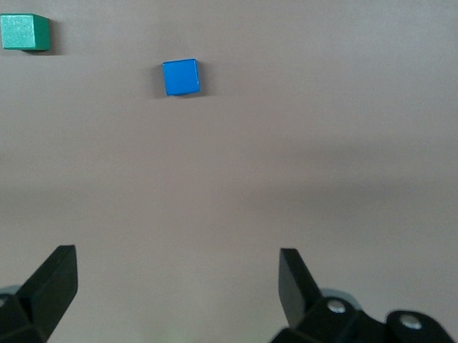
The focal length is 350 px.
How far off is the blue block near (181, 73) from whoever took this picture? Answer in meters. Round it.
0.51 meters

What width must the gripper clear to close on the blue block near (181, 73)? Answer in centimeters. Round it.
5 centimeters

